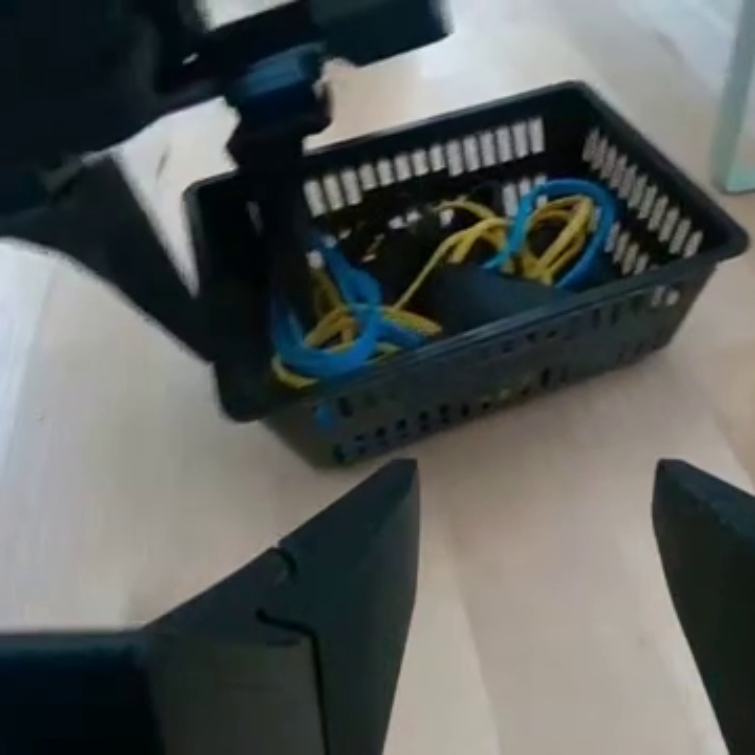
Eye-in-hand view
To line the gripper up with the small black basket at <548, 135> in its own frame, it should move 2 centimetres to the right and 5 centimetres up.
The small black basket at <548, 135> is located 19 centimetres from the end effector's fingertips.
